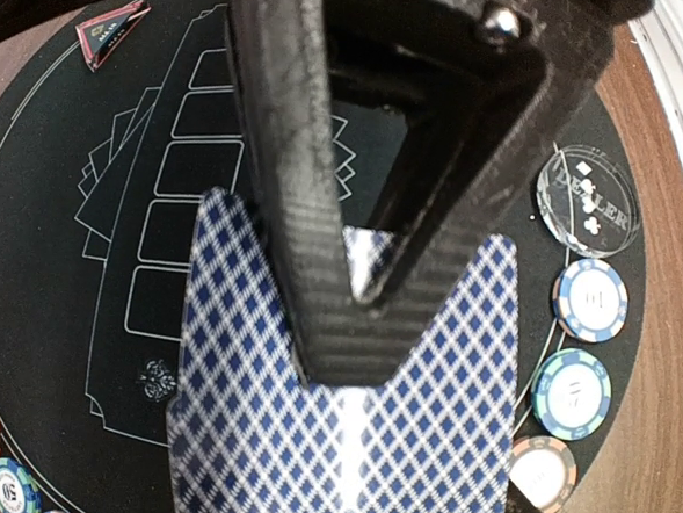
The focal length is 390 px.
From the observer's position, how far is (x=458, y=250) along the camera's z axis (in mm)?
59

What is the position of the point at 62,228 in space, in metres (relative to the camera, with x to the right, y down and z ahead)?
(-0.163, -0.017, 0.188)

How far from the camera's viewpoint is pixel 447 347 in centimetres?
6.2

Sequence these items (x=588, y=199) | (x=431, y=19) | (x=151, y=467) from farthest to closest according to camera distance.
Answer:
(x=588, y=199), (x=151, y=467), (x=431, y=19)

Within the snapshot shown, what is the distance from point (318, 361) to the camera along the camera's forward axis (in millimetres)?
58

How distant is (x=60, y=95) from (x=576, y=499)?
40.2 centimetres

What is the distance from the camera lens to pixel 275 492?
2.14 inches

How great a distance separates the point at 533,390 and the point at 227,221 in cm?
14.7

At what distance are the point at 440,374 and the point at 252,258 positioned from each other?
3.6 centimetres

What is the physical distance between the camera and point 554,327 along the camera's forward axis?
0.158 m

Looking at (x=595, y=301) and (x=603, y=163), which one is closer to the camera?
(x=595, y=301)

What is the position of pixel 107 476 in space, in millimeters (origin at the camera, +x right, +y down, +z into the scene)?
(-117, 107, 148)

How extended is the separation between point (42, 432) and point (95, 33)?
0.910 feet

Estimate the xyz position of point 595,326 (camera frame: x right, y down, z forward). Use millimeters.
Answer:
(116, 32, 150)

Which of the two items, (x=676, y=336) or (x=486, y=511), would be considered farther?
(x=676, y=336)

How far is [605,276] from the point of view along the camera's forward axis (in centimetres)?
15.7

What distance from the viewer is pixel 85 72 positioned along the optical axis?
0.738 feet

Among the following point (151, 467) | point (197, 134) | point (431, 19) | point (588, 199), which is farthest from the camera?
point (197, 134)

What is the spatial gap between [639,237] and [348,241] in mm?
191

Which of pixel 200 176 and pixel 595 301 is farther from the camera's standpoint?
pixel 200 176

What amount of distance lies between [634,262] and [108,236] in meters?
0.278

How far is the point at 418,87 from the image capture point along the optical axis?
82mm

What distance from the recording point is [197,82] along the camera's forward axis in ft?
0.688
